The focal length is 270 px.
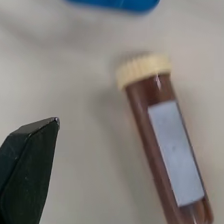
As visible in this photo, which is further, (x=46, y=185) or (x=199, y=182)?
(x=199, y=182)

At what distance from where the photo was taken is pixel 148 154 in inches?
6.31

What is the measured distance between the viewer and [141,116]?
0.160m

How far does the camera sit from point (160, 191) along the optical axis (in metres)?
0.156

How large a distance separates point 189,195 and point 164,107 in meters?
0.052

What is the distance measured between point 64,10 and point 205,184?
149 mm

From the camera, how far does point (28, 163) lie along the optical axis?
73 mm

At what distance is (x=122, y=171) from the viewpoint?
168mm

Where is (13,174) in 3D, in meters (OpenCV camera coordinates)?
(-0.024, 0.015, 0.066)

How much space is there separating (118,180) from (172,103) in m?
0.059

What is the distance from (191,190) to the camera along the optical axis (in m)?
0.149

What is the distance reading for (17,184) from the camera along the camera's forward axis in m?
0.068

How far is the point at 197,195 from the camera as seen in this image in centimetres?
14.8

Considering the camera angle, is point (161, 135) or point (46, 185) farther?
point (161, 135)

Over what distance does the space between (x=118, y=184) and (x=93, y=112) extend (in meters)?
0.048

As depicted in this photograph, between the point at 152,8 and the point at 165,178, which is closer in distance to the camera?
the point at 165,178

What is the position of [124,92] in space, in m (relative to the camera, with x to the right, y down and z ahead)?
(0.008, -0.013, 0.170)

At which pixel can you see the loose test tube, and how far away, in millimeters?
(166, 157), 153 millimeters
